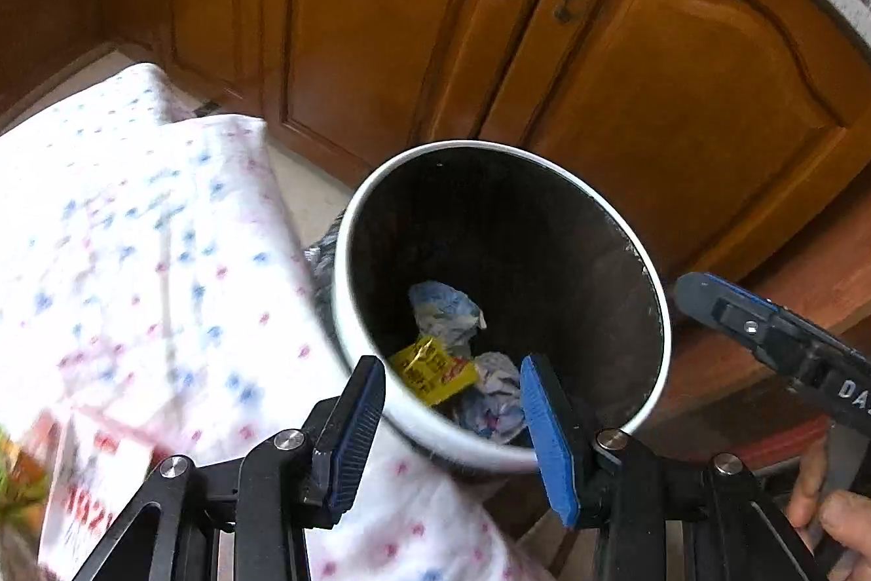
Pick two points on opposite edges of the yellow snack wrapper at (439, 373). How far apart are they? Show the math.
Actual size ≈ 4.4 cm
Opposite edges: (415, 341), (455, 395)
Size in pixels = sqrt((455 - 415)^2 + (395 - 341)^2) = 67 px
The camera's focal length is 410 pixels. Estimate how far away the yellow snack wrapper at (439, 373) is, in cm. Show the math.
Distance = focal length * actual size / size in pixels = 410 * 4.4 / 67 = 26.9 cm
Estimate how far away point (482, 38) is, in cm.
45.1
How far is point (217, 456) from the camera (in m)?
0.14
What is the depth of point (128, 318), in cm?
15.8
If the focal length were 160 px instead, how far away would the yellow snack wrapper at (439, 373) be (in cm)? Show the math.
Distance = focal length * actual size / size in pixels = 160 * 4.4 / 67 = 10.5 cm
